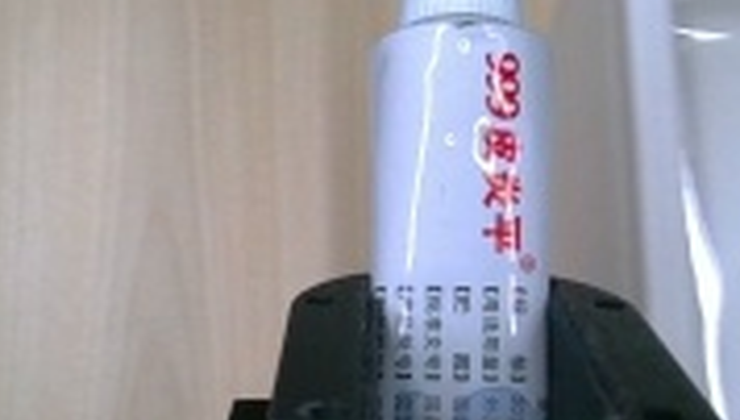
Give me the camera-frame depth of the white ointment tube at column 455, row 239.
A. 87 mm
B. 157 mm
A

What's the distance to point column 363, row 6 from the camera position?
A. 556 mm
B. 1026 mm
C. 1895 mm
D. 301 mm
D

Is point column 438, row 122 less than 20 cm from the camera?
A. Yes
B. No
A

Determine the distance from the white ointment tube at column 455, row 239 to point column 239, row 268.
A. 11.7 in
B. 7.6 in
B

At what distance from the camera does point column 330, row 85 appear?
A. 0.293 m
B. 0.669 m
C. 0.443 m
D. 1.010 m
A

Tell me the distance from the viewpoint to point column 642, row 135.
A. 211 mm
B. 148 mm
B

